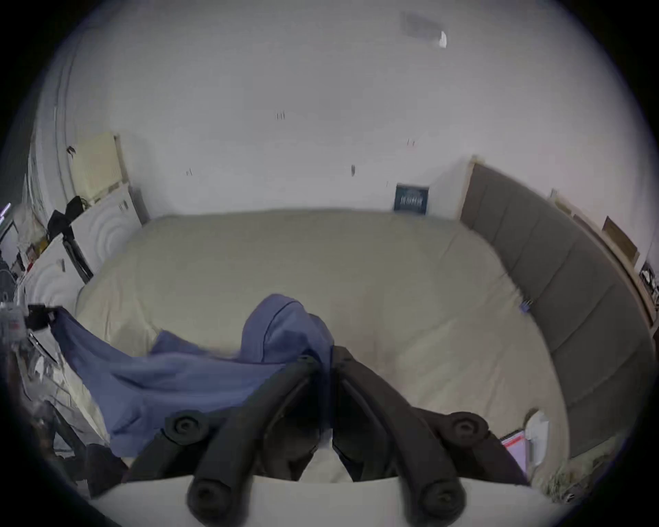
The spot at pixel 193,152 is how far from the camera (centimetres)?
83.0 centimeters

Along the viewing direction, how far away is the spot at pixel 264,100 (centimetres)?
67.2 centimeters

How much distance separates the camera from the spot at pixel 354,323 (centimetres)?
44.4 centimeters

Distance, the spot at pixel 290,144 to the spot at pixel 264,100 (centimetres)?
27.3 centimeters

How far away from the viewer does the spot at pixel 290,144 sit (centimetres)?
80.9 centimeters

